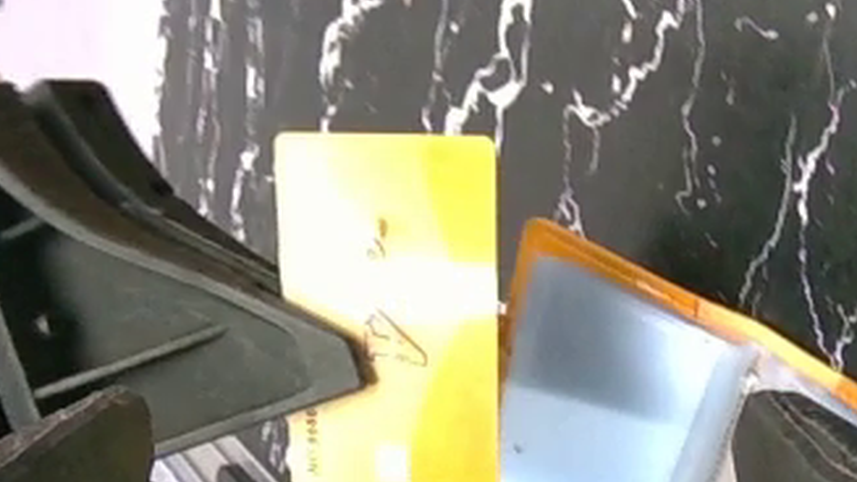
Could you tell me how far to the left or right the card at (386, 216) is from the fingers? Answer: left by 1.4 centimetres
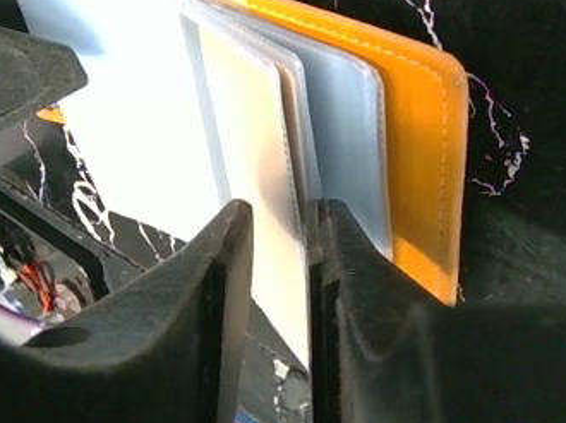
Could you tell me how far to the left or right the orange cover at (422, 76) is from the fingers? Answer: right by 2.8 centimetres
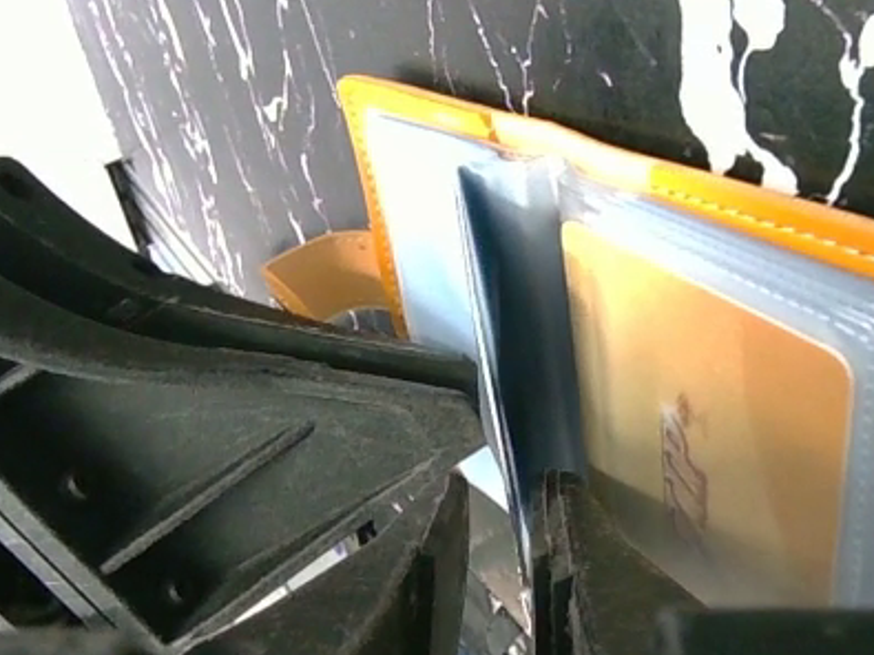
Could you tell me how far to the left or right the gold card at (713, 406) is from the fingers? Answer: right by 2.9 centimetres
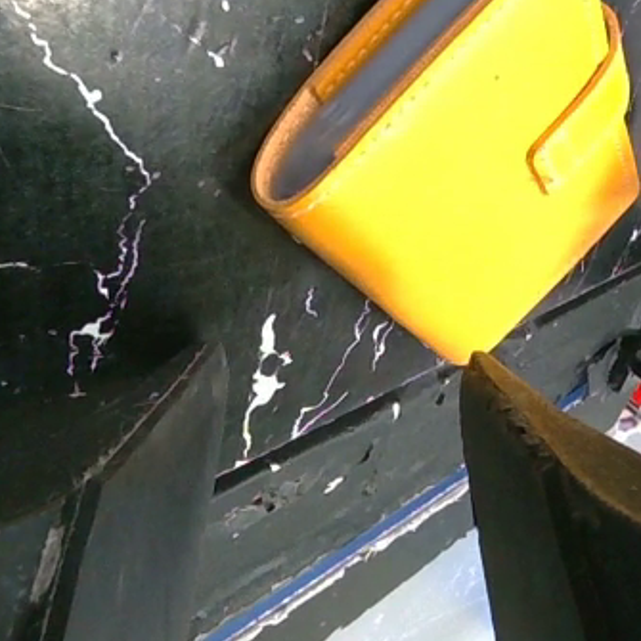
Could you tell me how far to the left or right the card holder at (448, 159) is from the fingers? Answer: right by 2.1 centimetres
